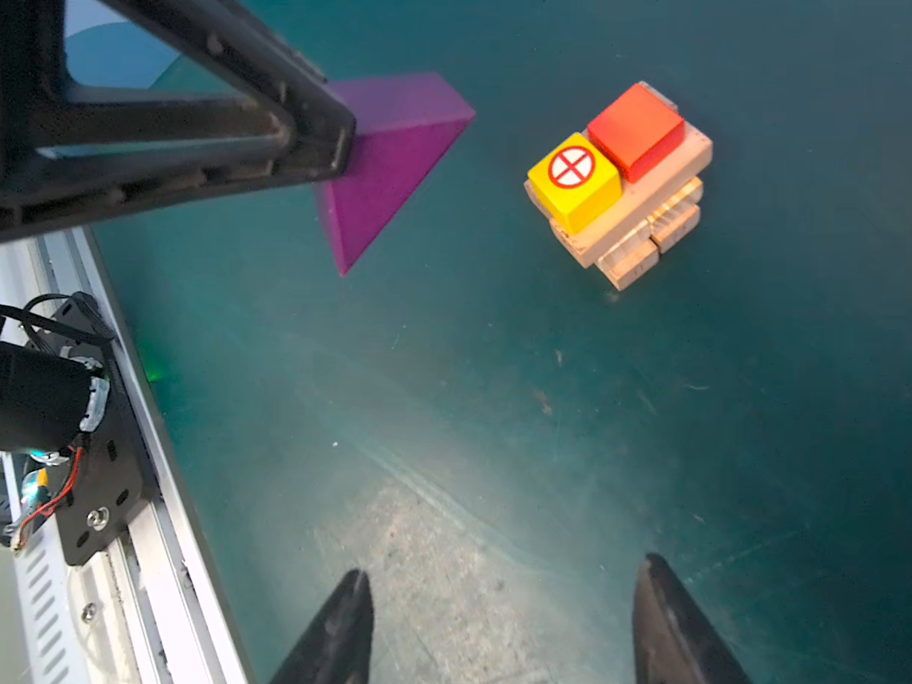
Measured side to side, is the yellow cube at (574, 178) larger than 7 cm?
No
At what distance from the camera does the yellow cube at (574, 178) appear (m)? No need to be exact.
It's 0.21 m away.
